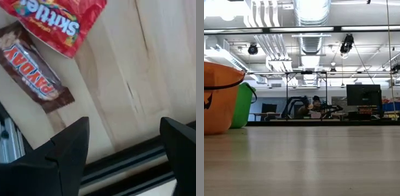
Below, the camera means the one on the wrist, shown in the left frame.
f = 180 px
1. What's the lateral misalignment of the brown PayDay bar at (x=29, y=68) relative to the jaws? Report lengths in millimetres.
93 mm to the left
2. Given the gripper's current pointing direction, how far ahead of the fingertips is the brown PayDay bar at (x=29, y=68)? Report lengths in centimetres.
around 7.5 cm
